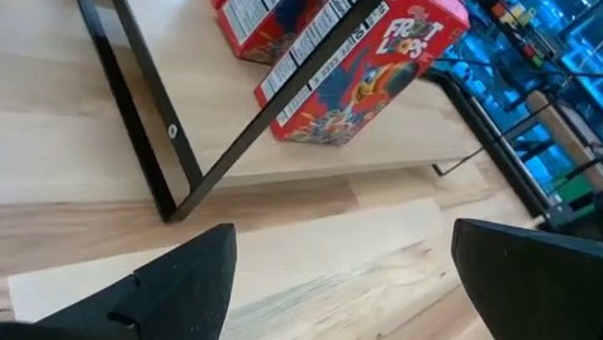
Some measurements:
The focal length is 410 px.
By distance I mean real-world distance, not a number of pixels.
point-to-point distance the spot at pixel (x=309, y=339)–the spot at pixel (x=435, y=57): 18.9 cm
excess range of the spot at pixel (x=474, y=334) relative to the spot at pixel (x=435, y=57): 12.6 cm
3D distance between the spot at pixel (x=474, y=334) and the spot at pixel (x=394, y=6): 31.5 cm
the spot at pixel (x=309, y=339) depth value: 25.1 cm
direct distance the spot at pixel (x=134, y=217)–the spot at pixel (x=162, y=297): 16.7 cm
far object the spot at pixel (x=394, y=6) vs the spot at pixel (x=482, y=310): The spot at pixel (x=394, y=6)
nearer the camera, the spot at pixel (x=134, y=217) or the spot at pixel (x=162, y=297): The spot at pixel (x=162, y=297)
